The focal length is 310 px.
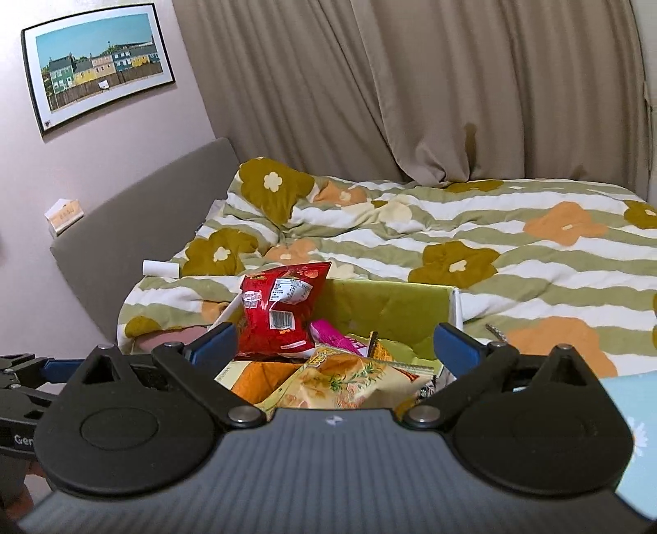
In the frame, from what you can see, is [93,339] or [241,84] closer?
[93,339]

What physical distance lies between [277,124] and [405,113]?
65.2cm

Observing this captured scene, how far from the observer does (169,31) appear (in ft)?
3.644

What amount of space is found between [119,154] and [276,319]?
4.038ft

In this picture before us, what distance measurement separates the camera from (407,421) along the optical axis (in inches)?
2.19

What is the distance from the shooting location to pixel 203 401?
0.061 meters

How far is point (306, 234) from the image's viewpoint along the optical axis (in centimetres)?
110.3

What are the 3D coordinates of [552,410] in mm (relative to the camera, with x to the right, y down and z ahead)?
(48, 34, 48)

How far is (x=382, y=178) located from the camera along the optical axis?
4.628 ft

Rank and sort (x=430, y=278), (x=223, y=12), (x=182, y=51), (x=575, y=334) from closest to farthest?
(x=575, y=334), (x=430, y=278), (x=223, y=12), (x=182, y=51)

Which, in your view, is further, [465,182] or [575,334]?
[465,182]

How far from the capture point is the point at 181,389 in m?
0.068

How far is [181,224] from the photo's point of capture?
1.214 meters

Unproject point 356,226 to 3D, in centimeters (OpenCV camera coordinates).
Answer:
(7.7, -9.4, 104.3)

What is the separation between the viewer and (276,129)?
143.6cm

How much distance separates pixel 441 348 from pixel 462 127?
116.4 centimetres

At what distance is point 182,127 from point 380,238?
115.8 centimetres

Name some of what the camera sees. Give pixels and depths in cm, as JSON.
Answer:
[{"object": "yellow packet", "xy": [349, 382], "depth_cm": 17.0}, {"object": "red bag", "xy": [283, 308], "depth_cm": 29.6}, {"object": "grey headboard", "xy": [135, 226], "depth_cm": 103.3}]
